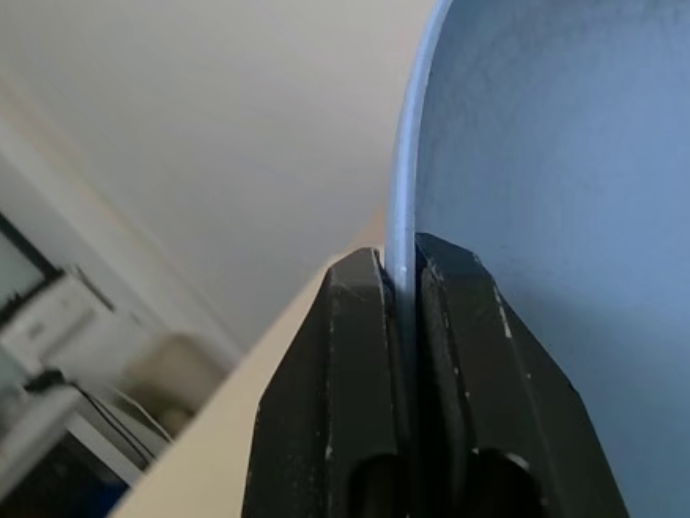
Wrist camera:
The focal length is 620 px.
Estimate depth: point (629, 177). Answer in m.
0.146 metres.
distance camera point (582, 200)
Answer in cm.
13.8 centimetres.
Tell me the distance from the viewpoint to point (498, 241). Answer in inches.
4.8 inches.
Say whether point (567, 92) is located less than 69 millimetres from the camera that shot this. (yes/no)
No.
